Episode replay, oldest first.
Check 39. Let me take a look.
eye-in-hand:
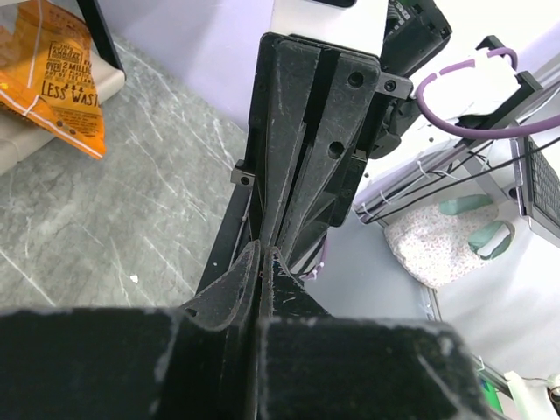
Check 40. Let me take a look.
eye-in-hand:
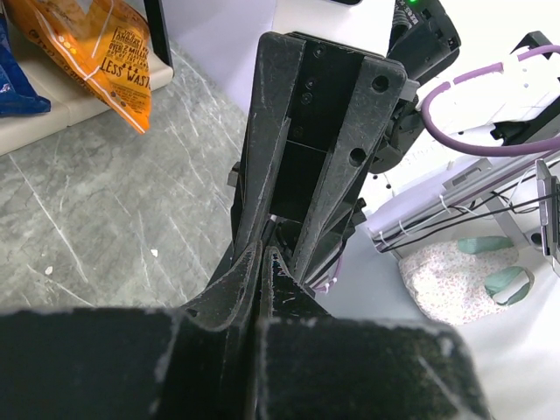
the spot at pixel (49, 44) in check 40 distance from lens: 0.319 m
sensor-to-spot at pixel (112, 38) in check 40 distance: 0.411 m
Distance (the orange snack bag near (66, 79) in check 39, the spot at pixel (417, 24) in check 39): 0.364 m
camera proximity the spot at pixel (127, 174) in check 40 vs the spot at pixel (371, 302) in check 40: the spot at pixel (127, 174) in check 40
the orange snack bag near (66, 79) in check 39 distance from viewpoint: 0.377 m
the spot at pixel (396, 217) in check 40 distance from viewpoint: 0.825 m
